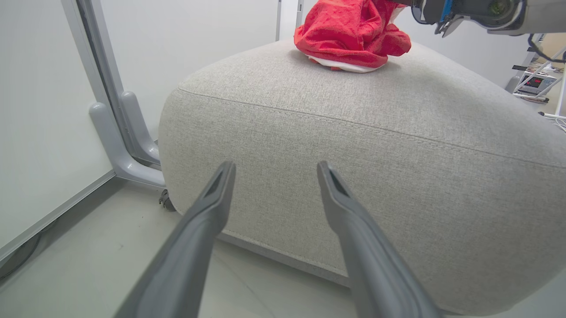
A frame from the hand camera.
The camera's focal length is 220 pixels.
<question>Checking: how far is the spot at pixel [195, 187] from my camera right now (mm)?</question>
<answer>Looks like 323 millimeters.</answer>
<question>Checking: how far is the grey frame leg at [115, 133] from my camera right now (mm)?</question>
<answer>Looks like 508 millimeters.</answer>
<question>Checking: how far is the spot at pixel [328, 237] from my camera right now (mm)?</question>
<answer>Looks like 281 millimeters.</answer>
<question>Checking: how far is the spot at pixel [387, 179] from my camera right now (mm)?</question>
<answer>Looks like 223 millimeters.</answer>
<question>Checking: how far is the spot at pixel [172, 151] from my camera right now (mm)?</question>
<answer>Looks like 316 millimeters.</answer>
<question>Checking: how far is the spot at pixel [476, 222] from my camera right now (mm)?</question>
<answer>Looks like 207 millimeters.</answer>
